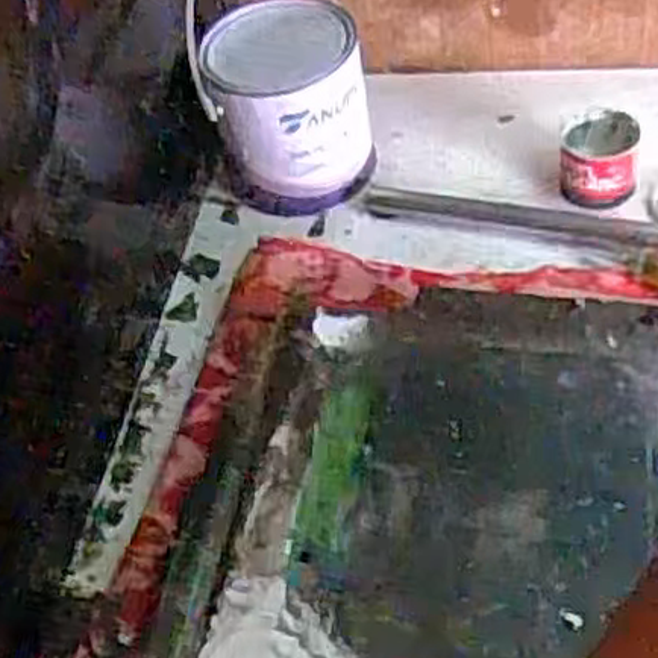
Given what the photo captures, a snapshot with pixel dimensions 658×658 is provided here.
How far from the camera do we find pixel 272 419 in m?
0.76

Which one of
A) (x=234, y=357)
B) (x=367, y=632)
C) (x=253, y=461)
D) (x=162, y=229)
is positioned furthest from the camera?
(x=162, y=229)

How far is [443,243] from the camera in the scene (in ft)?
3.12

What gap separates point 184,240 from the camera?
0.99m

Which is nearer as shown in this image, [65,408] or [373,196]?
[65,408]

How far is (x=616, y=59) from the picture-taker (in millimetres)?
1068

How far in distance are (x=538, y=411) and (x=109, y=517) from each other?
34.4 cm

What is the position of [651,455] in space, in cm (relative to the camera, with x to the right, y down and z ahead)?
(21.9, 8.6, 71.3)

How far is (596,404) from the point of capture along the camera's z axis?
2.455ft

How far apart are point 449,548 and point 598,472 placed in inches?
4.54

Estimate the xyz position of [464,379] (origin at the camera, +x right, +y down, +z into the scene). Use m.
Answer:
(0.100, 0.037, 0.774)

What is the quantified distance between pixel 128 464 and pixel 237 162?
0.975 ft

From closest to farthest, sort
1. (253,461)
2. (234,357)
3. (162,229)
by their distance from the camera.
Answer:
(253,461), (234,357), (162,229)

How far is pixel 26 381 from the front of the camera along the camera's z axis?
87.6 centimetres

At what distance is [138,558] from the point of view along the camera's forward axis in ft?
2.53

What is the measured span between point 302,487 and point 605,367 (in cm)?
23.6

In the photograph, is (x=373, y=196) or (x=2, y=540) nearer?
(x=2, y=540)

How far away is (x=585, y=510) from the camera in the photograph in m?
0.70

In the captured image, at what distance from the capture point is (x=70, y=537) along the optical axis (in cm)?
81.4

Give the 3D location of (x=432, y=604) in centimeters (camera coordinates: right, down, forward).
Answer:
(6.6, 17.6, 67.2)

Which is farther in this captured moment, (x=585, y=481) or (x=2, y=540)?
(x=2, y=540)

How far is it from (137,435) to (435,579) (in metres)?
0.31

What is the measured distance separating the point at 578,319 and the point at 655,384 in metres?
0.08
